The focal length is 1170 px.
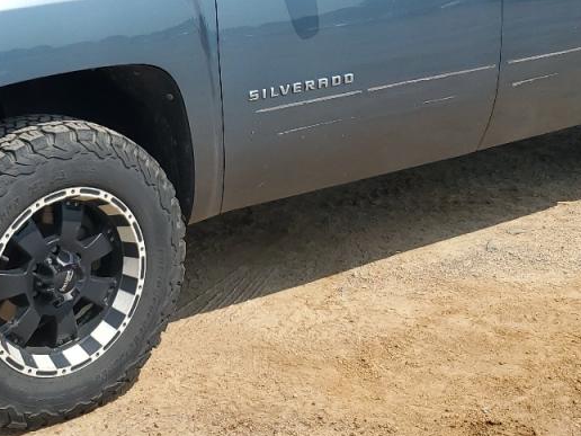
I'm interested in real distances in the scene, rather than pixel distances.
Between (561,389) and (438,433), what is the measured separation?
20.2 inches

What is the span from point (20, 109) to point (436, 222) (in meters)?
2.35

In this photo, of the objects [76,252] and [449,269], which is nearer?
[76,252]

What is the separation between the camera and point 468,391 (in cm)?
367

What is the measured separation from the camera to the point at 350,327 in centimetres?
408

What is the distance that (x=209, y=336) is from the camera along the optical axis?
3965mm

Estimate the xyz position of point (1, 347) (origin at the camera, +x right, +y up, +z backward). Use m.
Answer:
(-0.77, -0.35, -3.13)

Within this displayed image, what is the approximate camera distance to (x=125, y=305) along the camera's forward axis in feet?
11.0

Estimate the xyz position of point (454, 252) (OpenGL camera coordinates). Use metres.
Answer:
(0.65, -0.13, -4.83)

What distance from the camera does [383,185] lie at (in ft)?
18.6

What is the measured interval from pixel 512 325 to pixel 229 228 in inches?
54.1

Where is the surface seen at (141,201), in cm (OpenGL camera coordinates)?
(-42, 5, -328)

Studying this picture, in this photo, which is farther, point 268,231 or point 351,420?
point 268,231

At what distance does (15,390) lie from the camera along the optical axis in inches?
125

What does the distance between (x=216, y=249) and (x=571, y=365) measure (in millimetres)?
1534

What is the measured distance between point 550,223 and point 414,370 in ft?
5.63

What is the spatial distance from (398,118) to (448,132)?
1.05 ft

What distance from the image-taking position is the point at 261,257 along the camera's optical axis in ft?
15.4

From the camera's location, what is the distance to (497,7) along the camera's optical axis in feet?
13.7

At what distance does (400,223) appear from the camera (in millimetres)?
5160

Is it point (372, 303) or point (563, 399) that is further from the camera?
point (372, 303)

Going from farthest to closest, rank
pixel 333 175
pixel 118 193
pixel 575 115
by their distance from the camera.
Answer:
pixel 575 115, pixel 333 175, pixel 118 193

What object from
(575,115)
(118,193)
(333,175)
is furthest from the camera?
(575,115)
